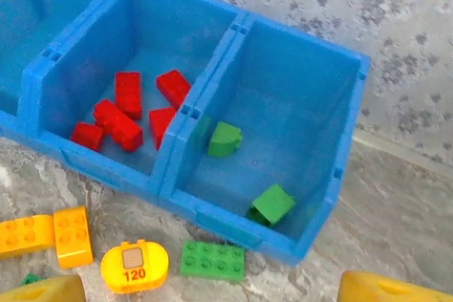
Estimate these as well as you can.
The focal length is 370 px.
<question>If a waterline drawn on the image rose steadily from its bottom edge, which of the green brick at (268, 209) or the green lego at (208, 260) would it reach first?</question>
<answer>The green lego</answer>
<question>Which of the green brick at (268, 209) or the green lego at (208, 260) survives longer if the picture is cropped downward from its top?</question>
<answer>The green lego</answer>
